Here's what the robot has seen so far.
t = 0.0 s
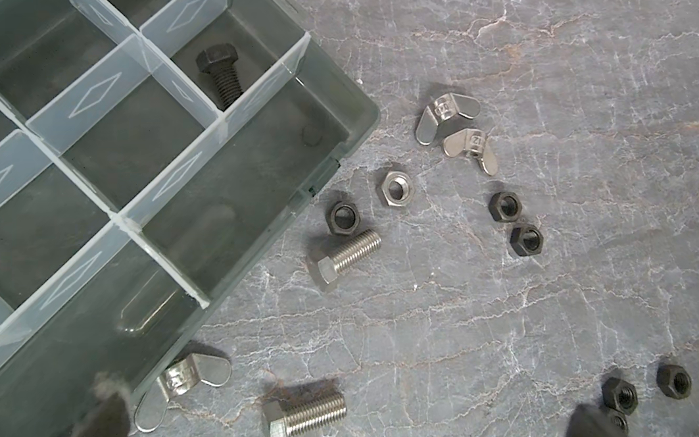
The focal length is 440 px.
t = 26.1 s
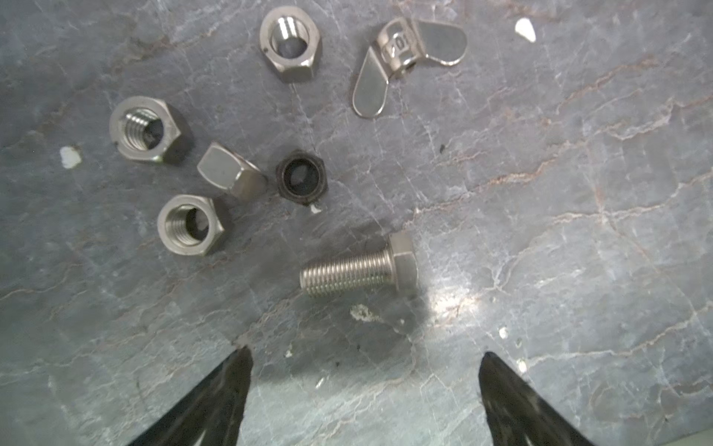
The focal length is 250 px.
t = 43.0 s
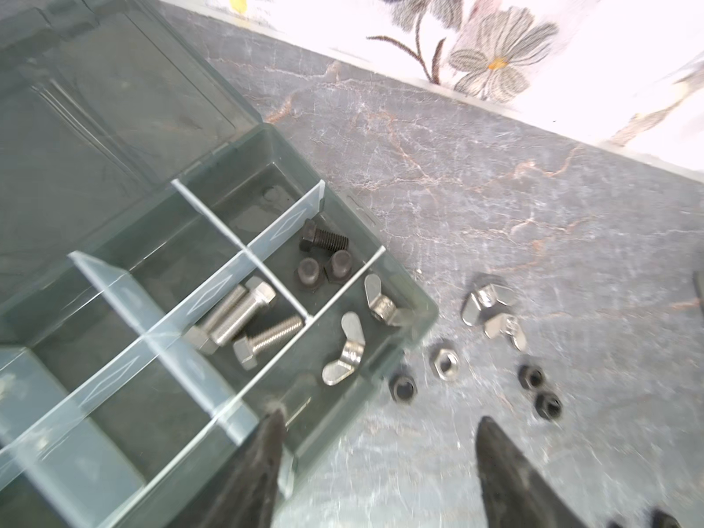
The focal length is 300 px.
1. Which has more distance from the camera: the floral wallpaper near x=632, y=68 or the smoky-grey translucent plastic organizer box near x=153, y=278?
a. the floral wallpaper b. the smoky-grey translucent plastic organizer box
a
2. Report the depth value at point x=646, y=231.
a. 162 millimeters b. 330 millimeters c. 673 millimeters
b
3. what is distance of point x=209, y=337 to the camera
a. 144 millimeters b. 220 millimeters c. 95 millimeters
b
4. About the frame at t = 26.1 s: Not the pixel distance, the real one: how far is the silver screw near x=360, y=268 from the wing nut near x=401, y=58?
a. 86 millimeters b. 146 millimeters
a
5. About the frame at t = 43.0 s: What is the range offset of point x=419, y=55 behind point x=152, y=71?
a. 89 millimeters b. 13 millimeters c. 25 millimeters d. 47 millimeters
d
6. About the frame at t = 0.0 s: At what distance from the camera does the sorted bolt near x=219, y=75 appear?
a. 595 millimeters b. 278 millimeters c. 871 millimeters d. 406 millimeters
b
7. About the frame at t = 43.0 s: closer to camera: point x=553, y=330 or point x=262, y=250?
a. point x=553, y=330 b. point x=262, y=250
b
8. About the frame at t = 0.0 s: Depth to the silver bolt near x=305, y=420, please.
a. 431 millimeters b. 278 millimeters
b
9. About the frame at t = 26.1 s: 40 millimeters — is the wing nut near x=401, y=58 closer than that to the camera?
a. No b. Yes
a
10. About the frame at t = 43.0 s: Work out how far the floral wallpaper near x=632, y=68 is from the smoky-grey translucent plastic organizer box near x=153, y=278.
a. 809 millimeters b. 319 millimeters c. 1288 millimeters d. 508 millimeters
d
